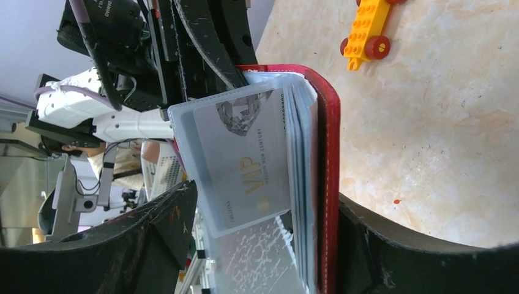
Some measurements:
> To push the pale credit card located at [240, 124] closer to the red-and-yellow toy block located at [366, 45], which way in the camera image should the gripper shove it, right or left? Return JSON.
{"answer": "right"}
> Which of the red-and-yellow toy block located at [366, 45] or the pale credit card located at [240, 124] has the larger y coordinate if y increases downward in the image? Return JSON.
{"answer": "the pale credit card"}
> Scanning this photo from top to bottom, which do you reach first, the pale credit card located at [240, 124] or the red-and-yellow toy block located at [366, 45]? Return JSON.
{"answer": "the red-and-yellow toy block"}
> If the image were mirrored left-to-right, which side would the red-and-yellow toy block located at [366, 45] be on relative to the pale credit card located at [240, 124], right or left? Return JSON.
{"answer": "left"}
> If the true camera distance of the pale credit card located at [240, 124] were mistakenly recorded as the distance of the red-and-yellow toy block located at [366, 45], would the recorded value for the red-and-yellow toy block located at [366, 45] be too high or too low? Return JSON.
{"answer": "too low"}
